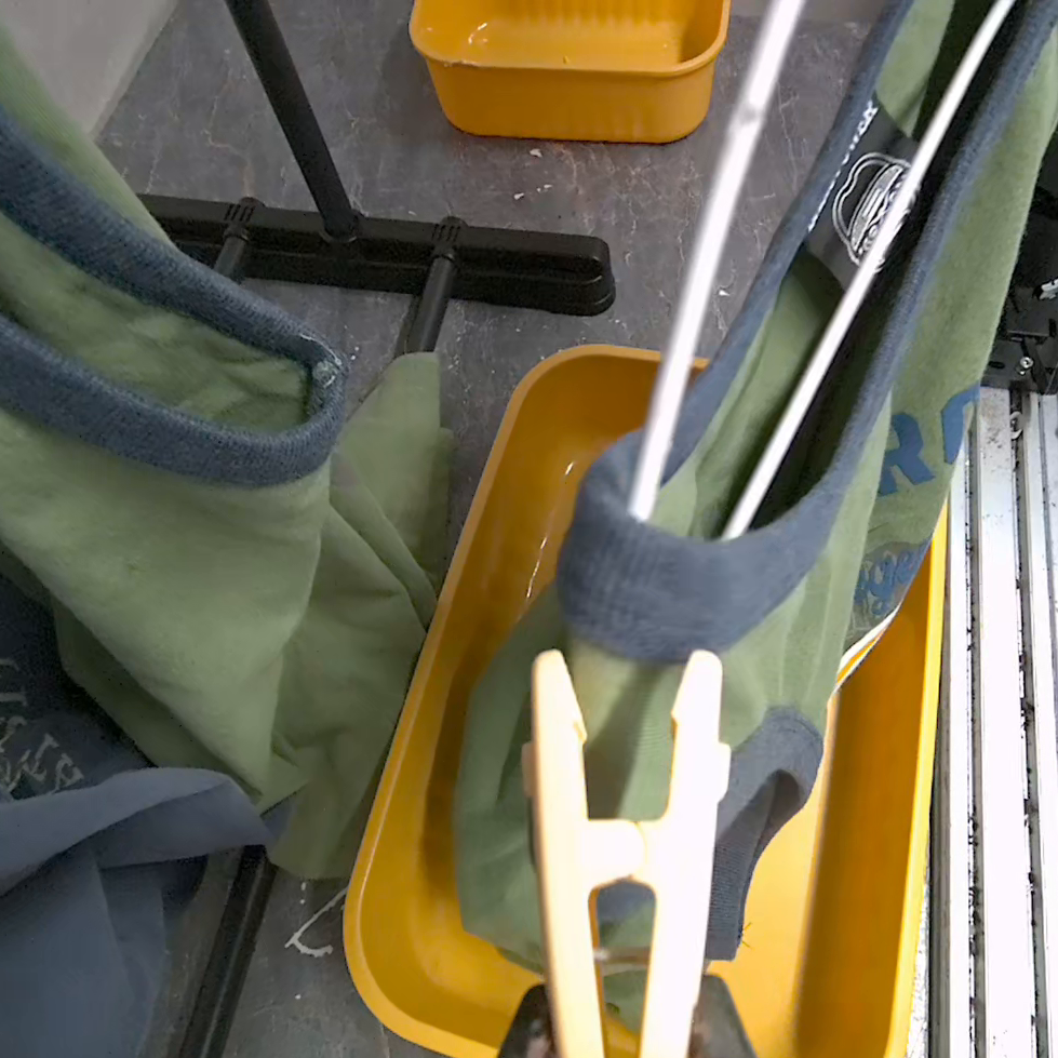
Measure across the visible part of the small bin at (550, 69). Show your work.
Real size ≈ 21.7 cm
Edge pixels: (430, 71), (713, 71)
Size in the image = 713 - 430 = 283 px
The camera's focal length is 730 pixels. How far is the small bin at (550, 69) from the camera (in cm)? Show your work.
Depth = focal length * real size / size in the image = 730 * 21.7 / 283 = 56.0 cm
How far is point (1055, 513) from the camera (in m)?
0.459
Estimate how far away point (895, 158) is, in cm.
15.7
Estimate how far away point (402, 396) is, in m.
0.460
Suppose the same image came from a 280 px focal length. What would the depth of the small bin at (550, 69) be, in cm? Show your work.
Depth = focal length * real size / size in the image = 280 * 21.7 / 283 = 21.5 cm
